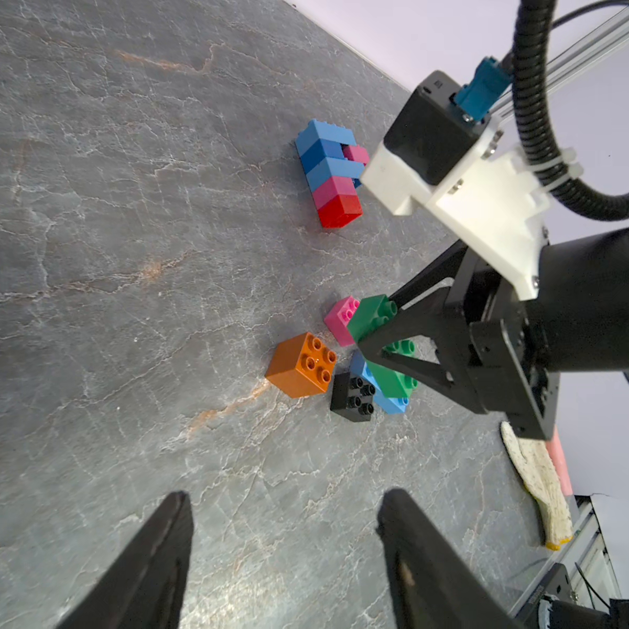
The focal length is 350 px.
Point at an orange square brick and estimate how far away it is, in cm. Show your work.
Location: (302, 363)
Opposite edges: (290, 396), (315, 336)
Span in pixels = sqrt((315 - 290)**2 + (396 - 336)**2) = 65 px
Real span ~ 5.1 cm
Distance = focal length * real span / span in pixels = 350 * 5.1 / 65 = 27.5 cm
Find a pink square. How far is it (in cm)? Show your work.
Location: (337, 320)
Opposite edges: (338, 341), (343, 298)
Span in pixels = sqrt((343 - 338)**2 + (341 - 298)**2) = 43 px
Real span ~ 3.8 cm
Distance = focal length * real span / span in pixels = 350 * 3.8 / 43 = 30.9 cm
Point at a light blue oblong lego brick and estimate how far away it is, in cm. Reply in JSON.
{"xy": [334, 166], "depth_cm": 35.7}
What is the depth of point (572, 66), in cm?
66.2
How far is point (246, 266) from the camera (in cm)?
29.6
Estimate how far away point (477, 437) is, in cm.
44.6
